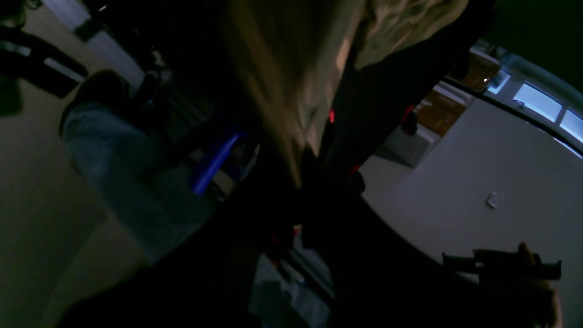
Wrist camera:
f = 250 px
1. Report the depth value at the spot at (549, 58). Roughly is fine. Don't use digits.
seven hundred two millimetres
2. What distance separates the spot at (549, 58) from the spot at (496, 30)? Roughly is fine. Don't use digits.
one hundred sixty-five millimetres
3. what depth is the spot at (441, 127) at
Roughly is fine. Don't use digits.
one thousand eight hundred thirty-one millimetres
